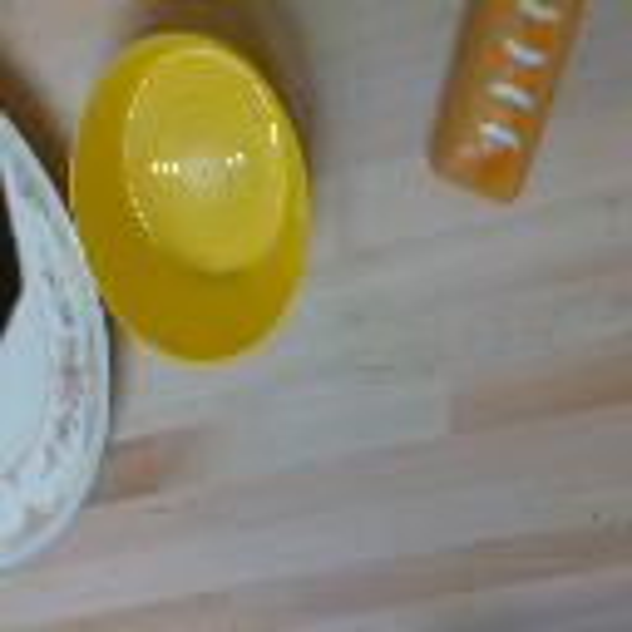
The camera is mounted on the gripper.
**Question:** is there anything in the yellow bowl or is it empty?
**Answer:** looks empty

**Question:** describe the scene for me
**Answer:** A wooden surface is seen from above, with a shiny yellow bowl near a white plate with a floral border that is cut off at the left edge. At the top right, an orange object with pale stripes extends out of frame. The rest of the surface in view is mostly clear.

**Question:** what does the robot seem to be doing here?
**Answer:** Probably handling or arranging tableware on a table

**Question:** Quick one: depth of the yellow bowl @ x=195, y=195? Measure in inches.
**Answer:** 12.5 inches

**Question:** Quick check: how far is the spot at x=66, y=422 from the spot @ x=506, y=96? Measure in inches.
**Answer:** 10.5 inches

